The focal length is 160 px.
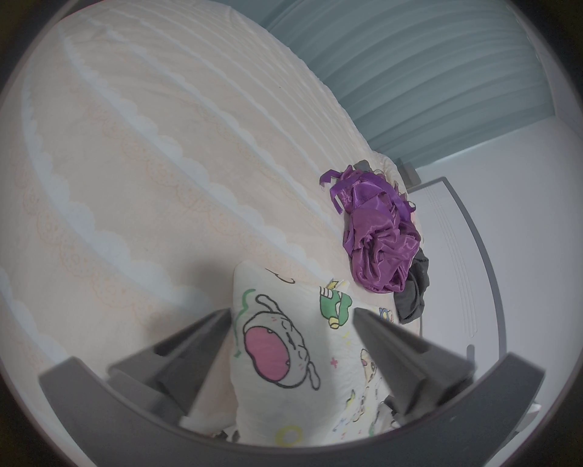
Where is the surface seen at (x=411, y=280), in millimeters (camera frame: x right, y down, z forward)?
(329, 129, 355)

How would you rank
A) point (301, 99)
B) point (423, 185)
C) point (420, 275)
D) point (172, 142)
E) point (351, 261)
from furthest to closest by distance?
point (423, 185), point (420, 275), point (301, 99), point (351, 261), point (172, 142)

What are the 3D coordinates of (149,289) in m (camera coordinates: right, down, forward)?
(-0.078, 0.031, 0.066)

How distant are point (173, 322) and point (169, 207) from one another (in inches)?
2.78

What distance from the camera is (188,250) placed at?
0.09m

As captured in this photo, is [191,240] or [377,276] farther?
[377,276]

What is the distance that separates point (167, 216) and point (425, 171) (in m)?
1.78

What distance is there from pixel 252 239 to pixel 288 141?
160mm

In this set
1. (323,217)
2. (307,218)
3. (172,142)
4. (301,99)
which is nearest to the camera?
(172,142)

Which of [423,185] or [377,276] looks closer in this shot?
[377,276]

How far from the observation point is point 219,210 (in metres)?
0.11

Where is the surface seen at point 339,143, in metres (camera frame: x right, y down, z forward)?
(0.136, -0.252, 0.394)

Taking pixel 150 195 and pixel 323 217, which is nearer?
pixel 150 195

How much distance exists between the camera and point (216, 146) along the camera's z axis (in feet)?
0.40

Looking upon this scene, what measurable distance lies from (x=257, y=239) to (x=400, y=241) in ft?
0.79

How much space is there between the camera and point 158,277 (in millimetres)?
72

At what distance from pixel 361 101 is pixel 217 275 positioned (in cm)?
145.5

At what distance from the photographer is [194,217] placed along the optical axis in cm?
9.7

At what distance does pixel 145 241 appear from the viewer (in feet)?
0.23

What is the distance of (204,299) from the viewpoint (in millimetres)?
88

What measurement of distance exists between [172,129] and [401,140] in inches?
65.61

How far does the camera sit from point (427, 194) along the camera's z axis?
0.96m

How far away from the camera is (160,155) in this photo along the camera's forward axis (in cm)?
8.6
